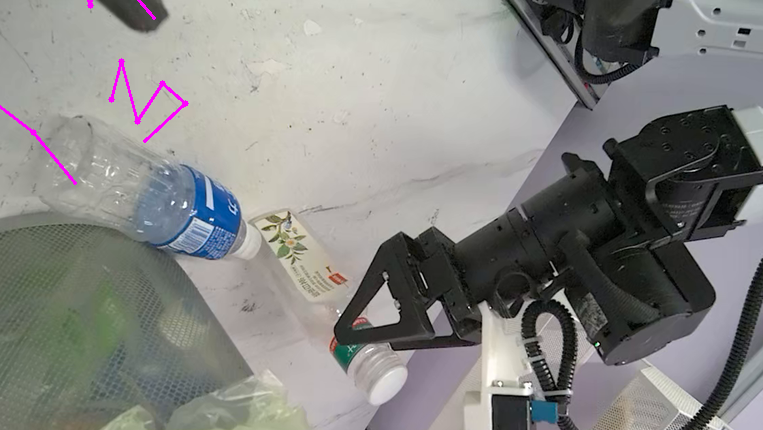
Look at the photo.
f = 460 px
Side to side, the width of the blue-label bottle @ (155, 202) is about 5.8 centimetres.
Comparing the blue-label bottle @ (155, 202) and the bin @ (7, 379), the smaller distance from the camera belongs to the bin.
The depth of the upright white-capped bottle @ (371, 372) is 35.3 centimetres.
